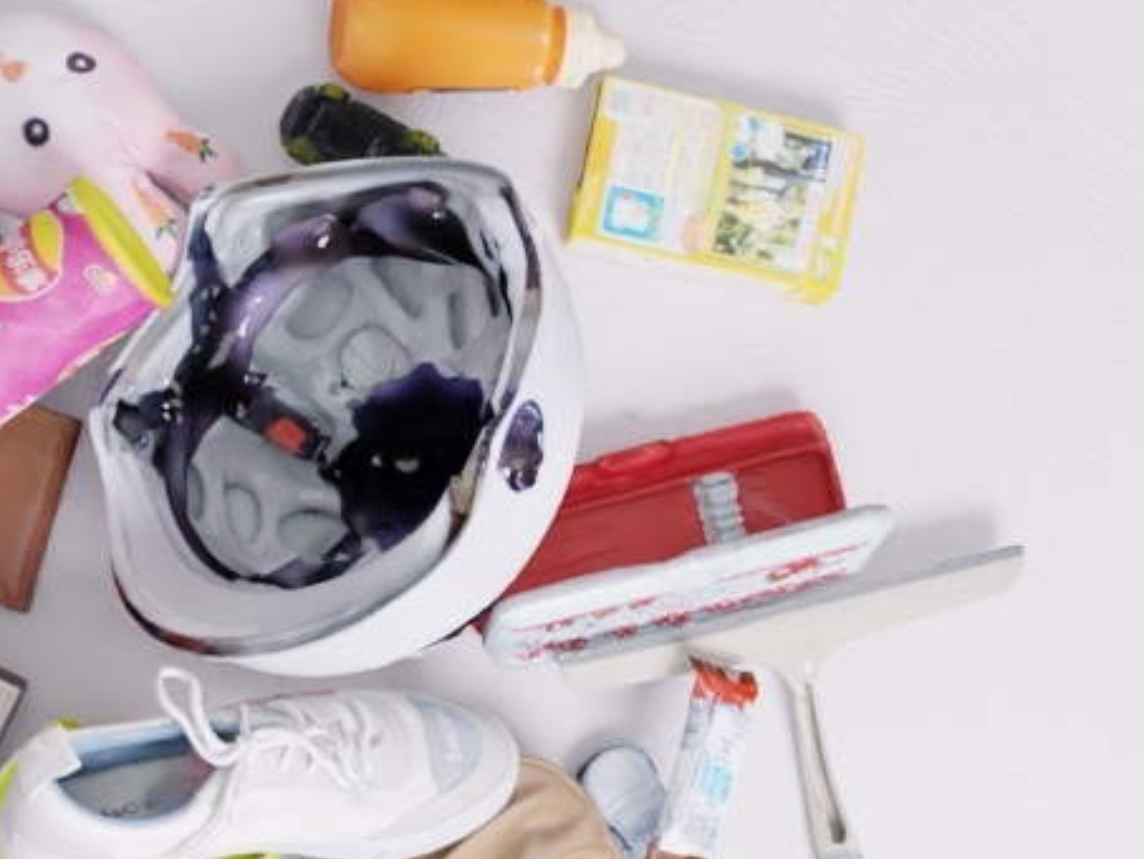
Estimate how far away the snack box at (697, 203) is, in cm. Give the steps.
Opposite edges: (583, 156), (852, 220)
Real span ~ 14.0 cm
Apparent span = sqrt((852 - 583)**2 + (220 - 156)**2) = 277 px
Focal length ~ 2320 px
Distance = focal length * real span / apparent span = 2320 * 14.0 / 277 = 117.3 cm
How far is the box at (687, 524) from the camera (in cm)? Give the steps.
Opposite edges: (479, 627), (893, 521)
Real span ~ 20.6 cm
Apparent span = sqrt((893 - 479)**2 + (627 - 521)**2) = 427 px
Distance = focal length * real span / apparent span = 2320 * 20.6 / 427 = 111.9 cm
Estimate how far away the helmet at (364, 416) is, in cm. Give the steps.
Opposite edges: (335, 162), (335, 677)
Real span ~ 23.8 cm
Apparent span = 677 - 162 = 515 px
Distance = focal length * real span / apparent span = 2320 * 23.8 / 515 = 107.2 cm
